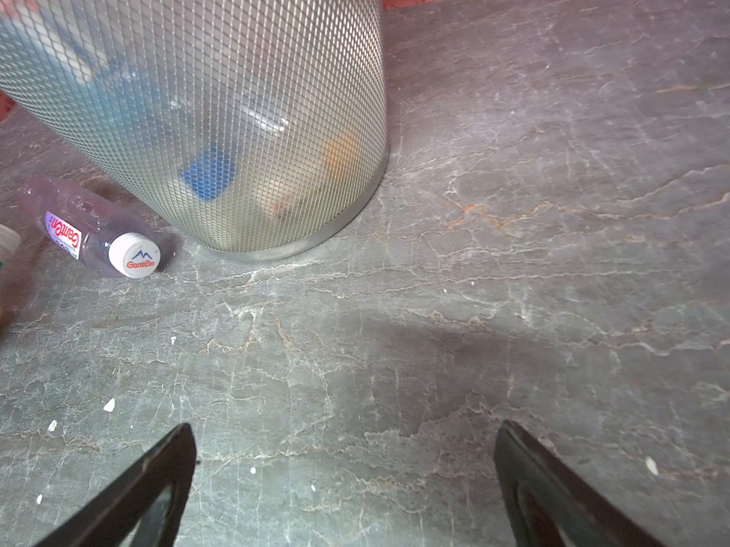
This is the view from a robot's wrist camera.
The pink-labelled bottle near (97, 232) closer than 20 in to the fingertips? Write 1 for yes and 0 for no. 1
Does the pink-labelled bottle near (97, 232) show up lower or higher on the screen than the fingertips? higher
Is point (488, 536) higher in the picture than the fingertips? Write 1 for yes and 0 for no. 0
